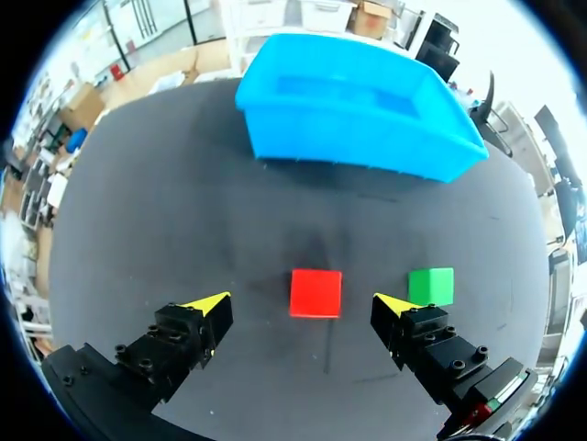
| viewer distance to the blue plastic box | 11.8 centimeters |
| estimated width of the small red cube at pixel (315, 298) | 3.0 centimeters |
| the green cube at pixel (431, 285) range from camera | 11.6 centimeters |
